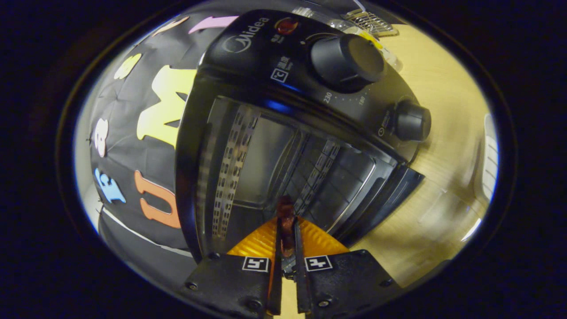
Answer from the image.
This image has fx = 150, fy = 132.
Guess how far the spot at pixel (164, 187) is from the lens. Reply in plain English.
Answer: The spot at pixel (164, 187) sits 43.5 centimeters from the camera.
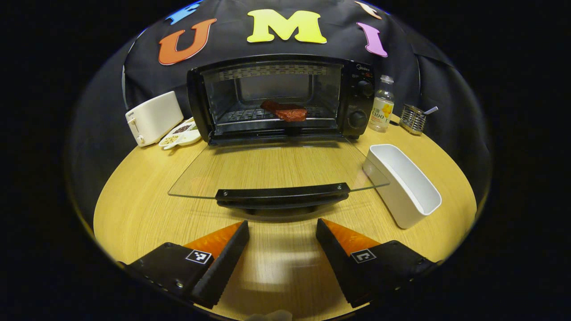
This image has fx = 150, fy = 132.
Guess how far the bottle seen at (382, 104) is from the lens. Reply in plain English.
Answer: The bottle seen at (382, 104) sits 26.3 centimeters from the camera.
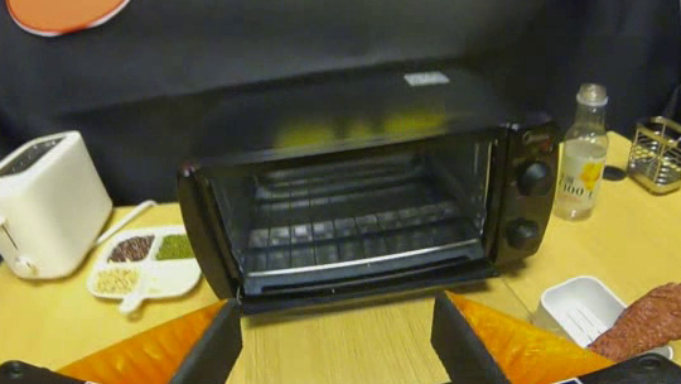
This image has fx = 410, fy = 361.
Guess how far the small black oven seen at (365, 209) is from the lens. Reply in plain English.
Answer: The small black oven seen at (365, 209) sits 46.2 centimeters from the camera.
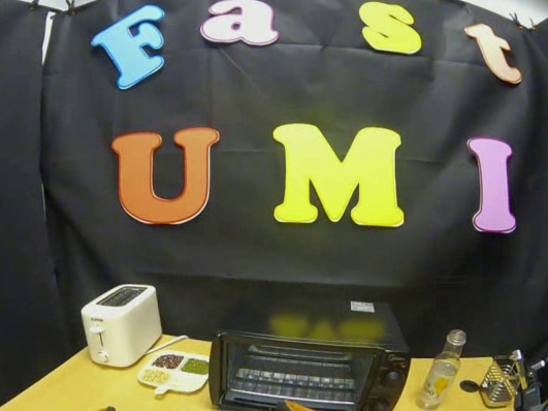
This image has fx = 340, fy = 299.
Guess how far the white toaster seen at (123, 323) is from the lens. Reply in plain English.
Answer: The white toaster seen at (123, 323) sits 57.1 centimeters from the camera.
